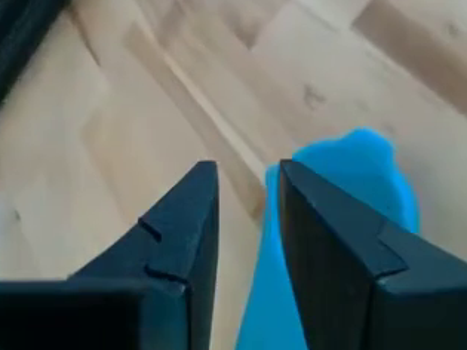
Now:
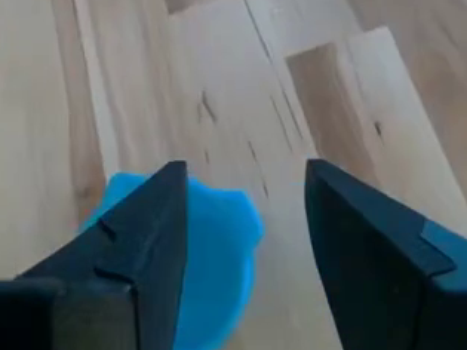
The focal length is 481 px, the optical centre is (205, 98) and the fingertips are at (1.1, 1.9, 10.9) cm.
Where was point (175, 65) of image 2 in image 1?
[272, 80]
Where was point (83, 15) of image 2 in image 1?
[190, 85]
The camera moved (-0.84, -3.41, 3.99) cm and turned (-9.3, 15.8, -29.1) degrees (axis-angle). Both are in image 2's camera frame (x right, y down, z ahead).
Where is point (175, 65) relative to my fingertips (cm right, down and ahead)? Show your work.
Match in image 1: (272, 80)
Lens distortion: small
Without the rotation = (272, 80) rotated by (9.3, -15.8, 29.1) degrees = (164, 6)
Shift in y = 6 − 65 = -59 px
Pixels from centre = 6 − 98 = -92 px
Depth = (focal length × move down − pixels from centre × move ahead) ÷ shift = (481 × (-3.41) − (-92) × 3.99) ÷ (-59) = (-1640.21 − (-367.08)) ÷ (-59) = -1273.13 ÷ (-59) = 21.6 cm
Right of the camera = (x − centre x) × depth ÷ focal length = (175 − 205) × 21.6 ÷ 481 = -1.3 cm
Down from the camera = (y − centre y) × depth ÷ focal length = (65 − 98) × 21.6 ÷ 481 = -1.5 cm
From the fingertips = (right, down, depth) − fingertips = (-1.3, -1.5, 21.6) − (1.1, 1.9, 10.9) = (-2.4, -3.4, 10.7) cm
Between the fingers? no
